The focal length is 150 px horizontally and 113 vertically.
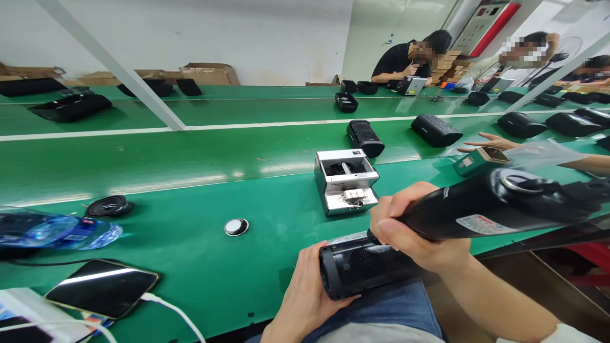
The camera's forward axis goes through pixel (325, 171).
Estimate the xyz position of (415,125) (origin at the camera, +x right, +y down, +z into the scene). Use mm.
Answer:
(468, -315, 779)

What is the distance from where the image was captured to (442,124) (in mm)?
678

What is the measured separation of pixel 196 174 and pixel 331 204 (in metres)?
0.464

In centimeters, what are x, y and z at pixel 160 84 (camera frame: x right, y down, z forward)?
(-104.7, -73.4, 94.7)

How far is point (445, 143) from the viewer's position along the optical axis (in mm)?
674

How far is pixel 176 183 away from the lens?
0.456m

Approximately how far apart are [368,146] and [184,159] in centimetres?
66.6

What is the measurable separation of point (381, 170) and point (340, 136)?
0.309 m

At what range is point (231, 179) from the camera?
47.1 cm

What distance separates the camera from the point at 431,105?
1616mm

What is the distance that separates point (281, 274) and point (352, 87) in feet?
5.155

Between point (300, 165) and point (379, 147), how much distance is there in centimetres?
30.5

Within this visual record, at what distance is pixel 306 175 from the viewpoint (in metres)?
0.495

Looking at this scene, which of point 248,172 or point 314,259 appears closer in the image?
point 314,259

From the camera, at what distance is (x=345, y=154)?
0.382 meters

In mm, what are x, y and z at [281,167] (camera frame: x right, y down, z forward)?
(-152, -15, 519)

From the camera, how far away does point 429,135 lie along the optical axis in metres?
0.693

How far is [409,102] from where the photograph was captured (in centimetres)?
129.2

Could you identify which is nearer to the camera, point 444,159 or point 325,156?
point 325,156

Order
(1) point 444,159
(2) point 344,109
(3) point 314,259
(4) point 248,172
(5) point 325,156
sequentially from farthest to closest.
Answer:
1. (2) point 344,109
2. (1) point 444,159
3. (4) point 248,172
4. (5) point 325,156
5. (3) point 314,259

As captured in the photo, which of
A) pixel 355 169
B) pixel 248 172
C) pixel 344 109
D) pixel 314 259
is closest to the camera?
pixel 314 259

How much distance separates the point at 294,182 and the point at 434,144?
2.225 ft
